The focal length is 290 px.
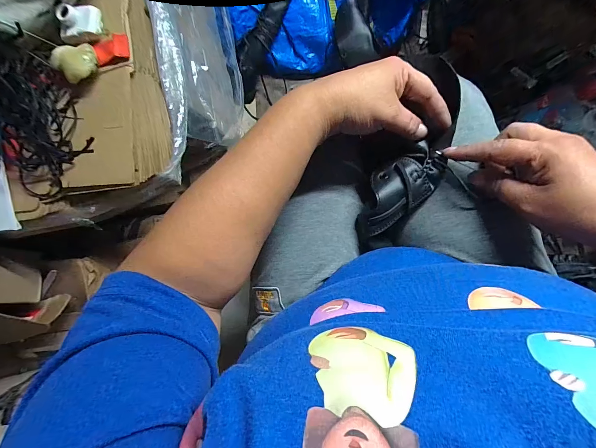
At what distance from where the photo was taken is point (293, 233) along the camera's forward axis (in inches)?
12.08

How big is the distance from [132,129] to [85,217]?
0.12 meters

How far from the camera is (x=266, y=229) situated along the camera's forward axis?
23.7 centimetres

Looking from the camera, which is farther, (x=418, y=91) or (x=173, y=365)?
(x=418, y=91)

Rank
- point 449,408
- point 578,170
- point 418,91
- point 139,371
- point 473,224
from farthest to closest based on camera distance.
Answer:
point 473,224 → point 418,91 → point 578,170 → point 139,371 → point 449,408

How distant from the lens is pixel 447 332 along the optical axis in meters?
0.14

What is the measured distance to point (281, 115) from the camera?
228 mm

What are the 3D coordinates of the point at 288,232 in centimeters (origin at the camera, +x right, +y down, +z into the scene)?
(-1.0, 0.9, 30.8)

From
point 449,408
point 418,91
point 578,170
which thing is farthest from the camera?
point 418,91

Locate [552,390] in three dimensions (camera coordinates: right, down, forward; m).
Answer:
(0.097, 0.063, 0.109)

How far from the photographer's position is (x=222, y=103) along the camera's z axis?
0.51m

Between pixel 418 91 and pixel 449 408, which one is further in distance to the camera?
pixel 418 91

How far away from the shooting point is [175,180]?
1.142 feet

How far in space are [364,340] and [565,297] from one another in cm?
13.5

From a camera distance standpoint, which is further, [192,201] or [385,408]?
[192,201]

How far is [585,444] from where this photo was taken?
0.10 metres

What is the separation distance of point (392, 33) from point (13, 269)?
2.676 feet

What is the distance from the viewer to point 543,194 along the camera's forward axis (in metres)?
0.22

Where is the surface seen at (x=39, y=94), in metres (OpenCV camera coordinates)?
(-0.278, -0.139, 0.309)

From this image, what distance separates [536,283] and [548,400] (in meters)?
0.11

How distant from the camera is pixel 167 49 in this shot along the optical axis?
1.108ft

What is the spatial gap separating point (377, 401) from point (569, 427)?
6.6 centimetres

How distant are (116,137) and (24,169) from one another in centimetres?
10.5
